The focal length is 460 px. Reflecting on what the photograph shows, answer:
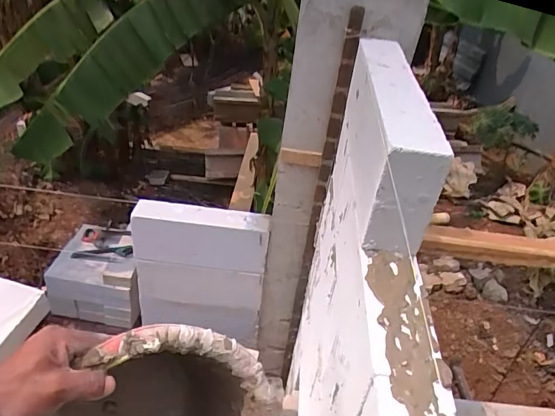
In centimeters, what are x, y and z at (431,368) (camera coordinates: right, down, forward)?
(20.7, 21.6, 61.5)

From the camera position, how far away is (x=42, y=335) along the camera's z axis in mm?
421

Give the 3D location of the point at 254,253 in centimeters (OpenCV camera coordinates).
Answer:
(-8.6, 17.4, 172.6)

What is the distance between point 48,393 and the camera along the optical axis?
15.86 inches

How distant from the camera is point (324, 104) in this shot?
1356 mm

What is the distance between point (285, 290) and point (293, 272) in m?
0.116

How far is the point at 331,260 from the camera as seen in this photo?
1.189m

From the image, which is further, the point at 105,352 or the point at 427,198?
the point at 427,198

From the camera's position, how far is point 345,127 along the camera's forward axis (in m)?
1.254

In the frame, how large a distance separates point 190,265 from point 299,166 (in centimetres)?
66.5

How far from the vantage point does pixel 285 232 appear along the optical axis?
167.3 cm

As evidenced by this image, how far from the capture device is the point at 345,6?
1150 millimetres

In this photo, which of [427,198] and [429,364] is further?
[427,198]

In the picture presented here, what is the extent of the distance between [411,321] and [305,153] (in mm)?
802

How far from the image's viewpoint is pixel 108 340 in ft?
1.482

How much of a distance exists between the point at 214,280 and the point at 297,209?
51.5cm

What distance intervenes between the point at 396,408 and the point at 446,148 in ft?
1.282

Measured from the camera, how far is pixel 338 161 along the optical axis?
4.385 ft

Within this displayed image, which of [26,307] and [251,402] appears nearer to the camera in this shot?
[251,402]

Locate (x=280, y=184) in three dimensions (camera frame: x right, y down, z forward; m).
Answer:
(0.011, -0.079, 1.529)

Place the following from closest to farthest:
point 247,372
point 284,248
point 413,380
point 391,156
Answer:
point 247,372 → point 413,380 → point 391,156 → point 284,248

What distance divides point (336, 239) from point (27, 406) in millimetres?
852

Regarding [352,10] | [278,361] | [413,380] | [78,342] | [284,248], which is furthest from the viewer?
[278,361]
